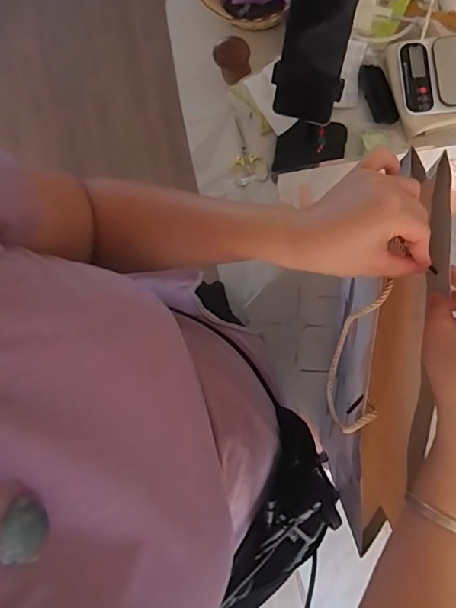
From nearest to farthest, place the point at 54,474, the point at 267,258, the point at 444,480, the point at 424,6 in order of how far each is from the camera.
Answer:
the point at 54,474 < the point at 444,480 < the point at 267,258 < the point at 424,6

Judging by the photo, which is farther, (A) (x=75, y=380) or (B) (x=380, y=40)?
(B) (x=380, y=40)

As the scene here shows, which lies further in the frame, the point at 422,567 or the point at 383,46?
the point at 383,46

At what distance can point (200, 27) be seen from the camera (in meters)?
0.75

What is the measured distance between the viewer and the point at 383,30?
2.244 feet

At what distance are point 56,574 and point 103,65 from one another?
1.92m

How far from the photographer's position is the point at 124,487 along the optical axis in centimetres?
27.7

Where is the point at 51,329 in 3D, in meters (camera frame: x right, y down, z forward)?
(-0.091, 0.010, 0.271)

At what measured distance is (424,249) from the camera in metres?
0.35

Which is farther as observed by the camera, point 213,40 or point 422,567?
point 213,40

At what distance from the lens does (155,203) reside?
1.294ft

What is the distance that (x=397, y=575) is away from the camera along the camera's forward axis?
0.33 m

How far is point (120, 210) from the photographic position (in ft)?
1.29

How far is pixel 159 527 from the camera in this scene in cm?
28.1

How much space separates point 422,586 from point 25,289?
0.31 meters

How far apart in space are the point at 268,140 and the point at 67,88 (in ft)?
4.58

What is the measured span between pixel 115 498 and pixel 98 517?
0.01 m

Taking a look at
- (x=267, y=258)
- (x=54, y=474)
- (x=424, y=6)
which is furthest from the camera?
(x=424, y=6)

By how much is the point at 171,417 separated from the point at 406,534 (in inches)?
7.40

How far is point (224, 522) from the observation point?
1.032ft

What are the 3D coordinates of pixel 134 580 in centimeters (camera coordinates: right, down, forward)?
(-4.2, 13.4, 26.3)

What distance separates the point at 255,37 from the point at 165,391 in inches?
27.30

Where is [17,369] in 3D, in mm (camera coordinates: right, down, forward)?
(-100, 28, 254)
